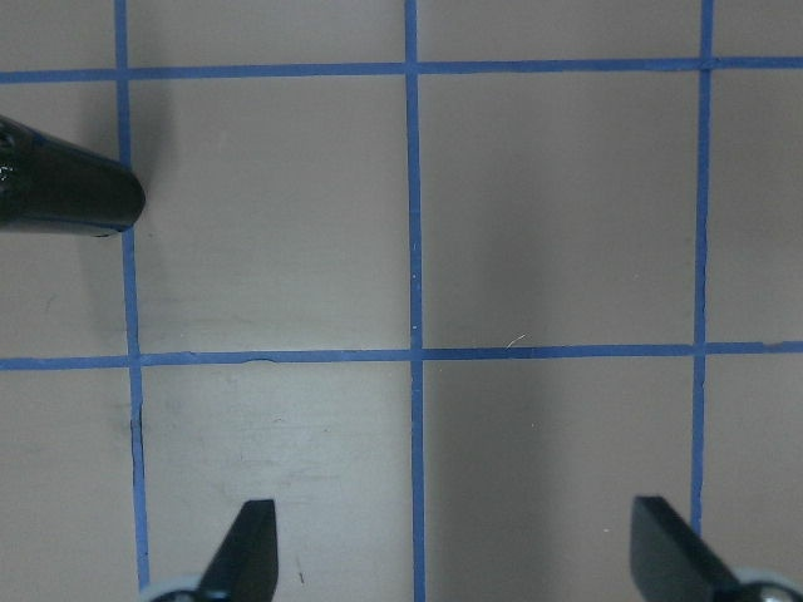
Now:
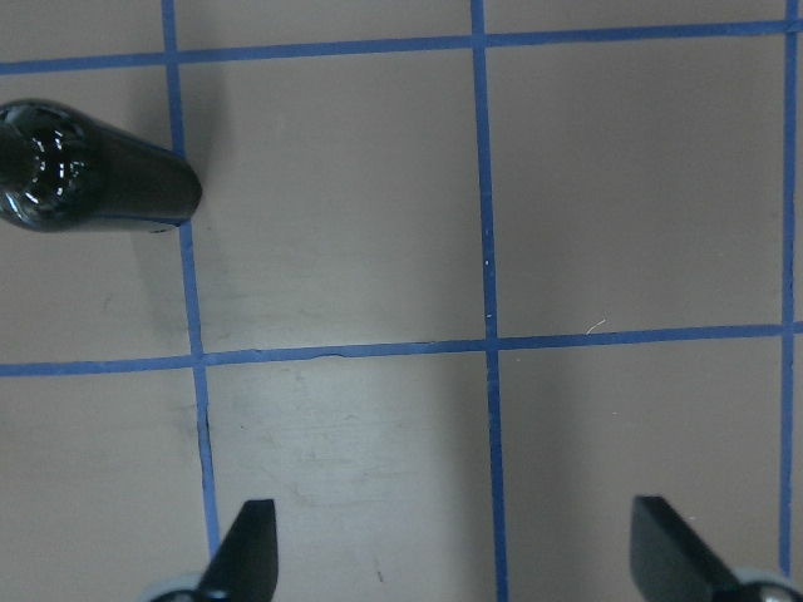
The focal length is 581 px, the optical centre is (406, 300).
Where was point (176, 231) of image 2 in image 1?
[119, 236]
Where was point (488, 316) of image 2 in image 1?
[414, 328]
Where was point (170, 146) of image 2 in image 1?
[117, 157]
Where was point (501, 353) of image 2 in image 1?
[425, 363]
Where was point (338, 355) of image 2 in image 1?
[268, 360]
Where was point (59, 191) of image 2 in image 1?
out of view
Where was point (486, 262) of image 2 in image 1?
[412, 276]
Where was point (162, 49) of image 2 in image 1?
[114, 66]
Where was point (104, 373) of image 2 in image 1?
[44, 369]
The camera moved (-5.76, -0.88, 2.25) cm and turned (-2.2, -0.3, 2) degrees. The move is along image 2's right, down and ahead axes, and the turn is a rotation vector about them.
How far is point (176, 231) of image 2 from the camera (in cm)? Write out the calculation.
Same point in image 1: (119, 236)
Lens distortion: small
Corrected for the turn = (119, 236) rotated by (2.2, 0.3, -2) degrees = (119, 224)
Disparity in x = 119 − 176 = -57 px
Pixels from centre = 119 − 406 = -287 px
Depth = (focal length × move right − pixels from centre × move ahead) / disparity = (581 × (-5.76) − (-287) × 2.25) / (-57) = (-3346.56 − (-645.75)) / (-57) = -2700.81 / (-57) = 47.4 cm
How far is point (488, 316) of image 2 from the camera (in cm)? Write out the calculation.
Same point in image 1: (414, 328)
Lens distortion: small
Corrected for the turn = (414, 328) rotated by (2.2, 0.3, -2) degrees = (418, 305)
Disparity in x = 418 − 488 = -70 px
Pixels from centre = 418 − 406 = 12 px
Depth = (focal length × move right − pixels from centre × move ahead) / disparity = (581 × (-5.76) − 12 × 2.25) / (-70) = (-3346.56 − 27) / (-70) = -3373.56 / (-70) = 48.2 cm
